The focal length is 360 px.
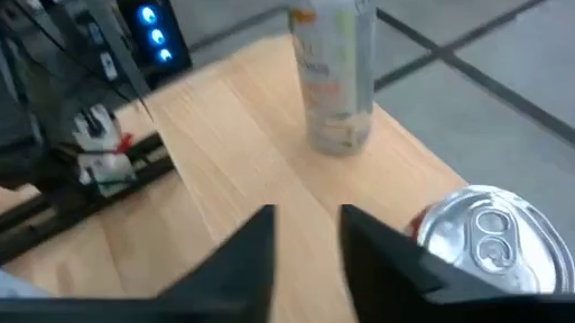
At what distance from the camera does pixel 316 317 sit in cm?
24.5

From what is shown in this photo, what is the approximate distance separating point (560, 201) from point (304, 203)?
4.589ft

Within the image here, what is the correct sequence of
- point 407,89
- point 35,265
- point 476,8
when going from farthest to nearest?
point 476,8
point 407,89
point 35,265

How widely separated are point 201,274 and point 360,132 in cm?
25.4

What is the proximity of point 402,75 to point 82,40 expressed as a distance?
5.944 ft

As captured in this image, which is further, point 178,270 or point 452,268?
point 178,270

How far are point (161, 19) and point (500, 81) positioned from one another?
1.644 metres

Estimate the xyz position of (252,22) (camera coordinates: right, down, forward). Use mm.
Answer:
(-217, -860, 2261)

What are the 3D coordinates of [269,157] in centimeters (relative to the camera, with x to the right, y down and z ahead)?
(-1.7, -0.4, 33.4)

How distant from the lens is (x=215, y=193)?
319mm

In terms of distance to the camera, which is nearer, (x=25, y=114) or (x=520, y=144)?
(x=25, y=114)

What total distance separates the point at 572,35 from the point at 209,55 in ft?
6.190

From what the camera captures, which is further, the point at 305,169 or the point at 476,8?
the point at 476,8

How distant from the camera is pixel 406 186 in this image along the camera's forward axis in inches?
11.65

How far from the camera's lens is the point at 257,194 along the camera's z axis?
1.022ft

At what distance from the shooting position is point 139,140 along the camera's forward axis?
21.54 inches

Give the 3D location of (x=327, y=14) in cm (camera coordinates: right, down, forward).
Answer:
(2.4, -8.6, 21.4)

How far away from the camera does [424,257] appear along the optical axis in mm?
72

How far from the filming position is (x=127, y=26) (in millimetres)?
1759

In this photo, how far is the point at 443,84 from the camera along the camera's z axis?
1729 millimetres

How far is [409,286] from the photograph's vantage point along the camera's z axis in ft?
0.202

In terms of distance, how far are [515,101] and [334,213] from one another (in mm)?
1660

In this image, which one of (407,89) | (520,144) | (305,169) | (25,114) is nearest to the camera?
(305,169)
